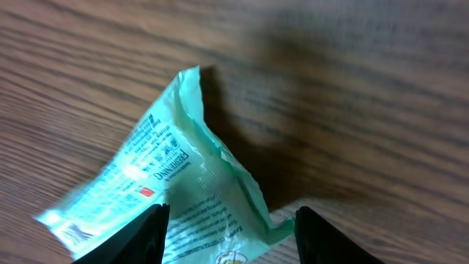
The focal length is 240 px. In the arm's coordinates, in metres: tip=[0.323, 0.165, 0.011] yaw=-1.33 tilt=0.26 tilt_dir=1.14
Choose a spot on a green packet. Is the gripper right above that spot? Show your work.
Green packet: pixel (172, 180)
Spot straight below the gripper: (232, 217)
Gap right in the picture ~ -0.026 m
Gap up in the picture ~ 0.013 m
Picture right, in the arm's axes = (cos(yaw), sin(yaw)) = (cos(-1.33), sin(-1.33)) = (0.238, -0.971)
Picture up, in the arm's axes = (-sin(yaw), cos(yaw)) = (0.971, 0.238)
Move = gap right * picture right + gap up * picture up = -0.026 * (0.238, -0.971) + 0.013 * (0.971, 0.238) = (0.006, 0.028) m
Target = tip + move = (0.323, 0.165) + (0.006, 0.028) = (0.329, 0.193) m
Distance to move = sqrt(0.006**2 + 0.028**2) = 0.029 m
Lined up (within 0.02 m)? 0.029 >= 0.02, so no
